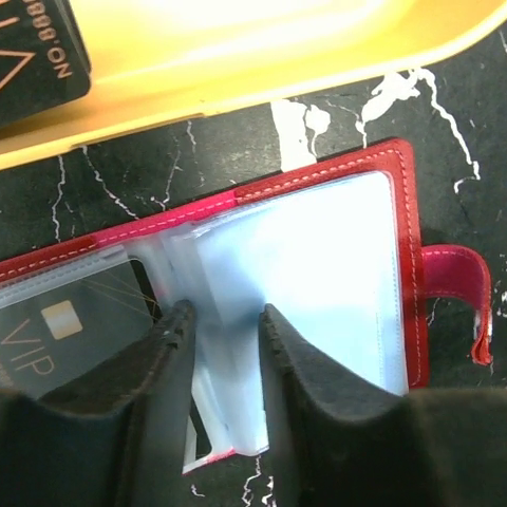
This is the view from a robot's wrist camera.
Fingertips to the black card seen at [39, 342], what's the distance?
Approx. 5.8 centimeters
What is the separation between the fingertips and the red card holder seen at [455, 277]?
Approx. 8.5 centimeters
